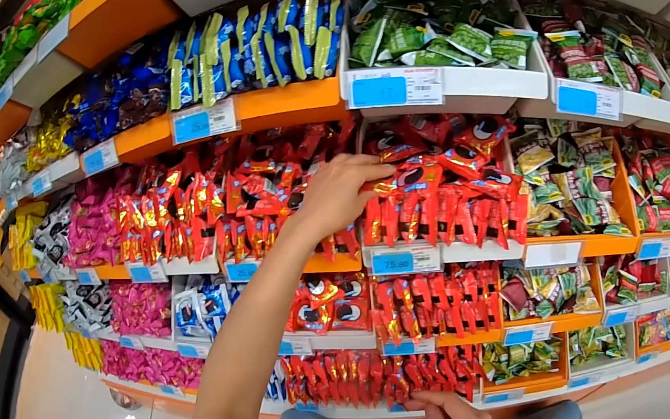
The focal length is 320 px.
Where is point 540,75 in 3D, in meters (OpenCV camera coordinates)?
(0.201, -0.147, 0.264)

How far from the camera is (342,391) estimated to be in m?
0.60

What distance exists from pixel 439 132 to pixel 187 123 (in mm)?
350

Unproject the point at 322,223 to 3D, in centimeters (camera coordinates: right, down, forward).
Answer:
(-1.2, 1.4, 32.9)

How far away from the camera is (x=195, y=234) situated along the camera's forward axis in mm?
443

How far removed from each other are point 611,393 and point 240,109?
1307 millimetres

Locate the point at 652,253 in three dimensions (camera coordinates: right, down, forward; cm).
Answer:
(50.7, 5.6, 32.8)

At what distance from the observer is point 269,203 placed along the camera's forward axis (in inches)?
17.23

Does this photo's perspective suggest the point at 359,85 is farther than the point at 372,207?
No

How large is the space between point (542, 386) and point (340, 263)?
58.1 cm

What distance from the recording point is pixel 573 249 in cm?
35.7

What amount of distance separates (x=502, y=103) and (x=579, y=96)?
0.11 metres

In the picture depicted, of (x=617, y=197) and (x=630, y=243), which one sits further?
(x=617, y=197)

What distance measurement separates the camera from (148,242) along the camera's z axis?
45.6cm

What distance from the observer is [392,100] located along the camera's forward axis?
0.30 metres

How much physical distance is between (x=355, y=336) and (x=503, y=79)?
1.440 feet

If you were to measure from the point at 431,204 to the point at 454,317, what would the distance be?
0.21 m

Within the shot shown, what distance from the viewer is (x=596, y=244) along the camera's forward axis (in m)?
0.34

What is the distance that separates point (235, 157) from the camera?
1.673 ft

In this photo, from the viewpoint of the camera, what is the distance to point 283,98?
32.6 centimetres
